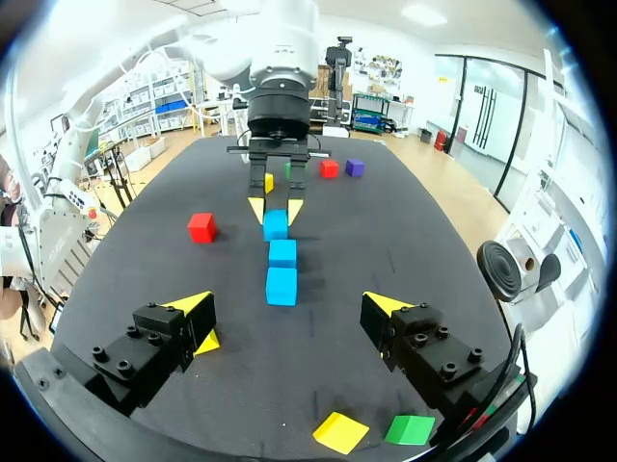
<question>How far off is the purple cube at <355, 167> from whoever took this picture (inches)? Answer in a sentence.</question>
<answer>The range from the camera to the purple cube at <355, 167> is 16.6 in.</answer>
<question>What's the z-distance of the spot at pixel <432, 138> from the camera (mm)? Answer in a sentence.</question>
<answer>The spot at pixel <432, 138> sits 3743 mm from the camera.</answer>
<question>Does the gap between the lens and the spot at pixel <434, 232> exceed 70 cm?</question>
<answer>nope</answer>
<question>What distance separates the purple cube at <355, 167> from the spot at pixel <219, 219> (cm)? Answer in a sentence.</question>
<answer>The estimated distance from the spot at pixel <219, 219> to the purple cube at <355, 167> is 29.9 cm.</answer>
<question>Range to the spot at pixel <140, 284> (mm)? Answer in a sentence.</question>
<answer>The spot at pixel <140, 284> has a depth from the camera of 205 mm.</answer>
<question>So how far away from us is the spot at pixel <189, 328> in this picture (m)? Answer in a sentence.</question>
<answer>From the viewpoint of this photo, the spot at pixel <189, 328> is 0.070 m away.</answer>
